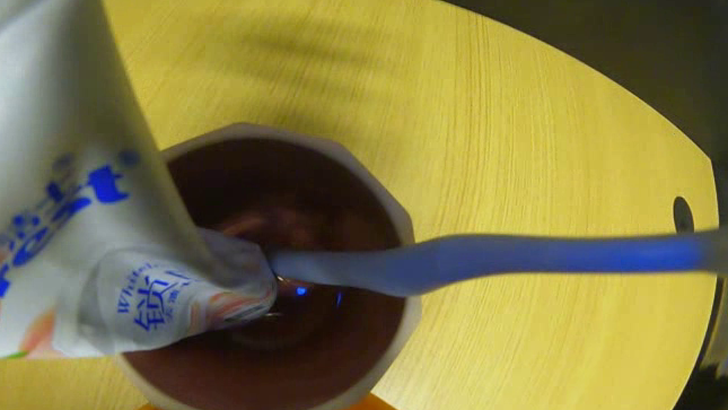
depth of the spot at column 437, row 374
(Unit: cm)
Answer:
20.4
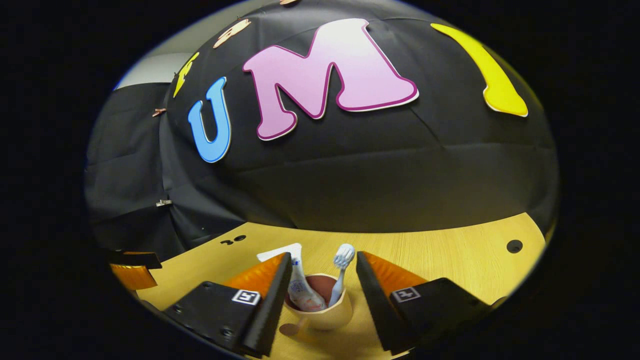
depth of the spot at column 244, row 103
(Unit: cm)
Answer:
33.8
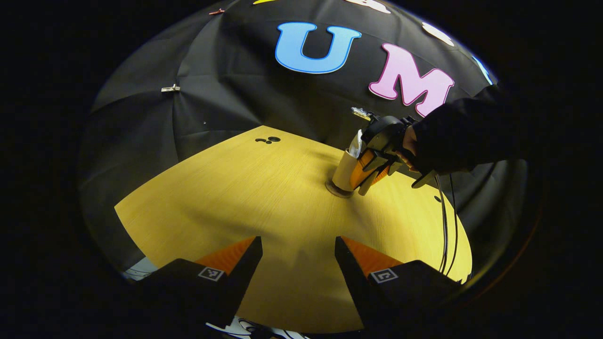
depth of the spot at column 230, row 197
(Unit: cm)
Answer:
28.8
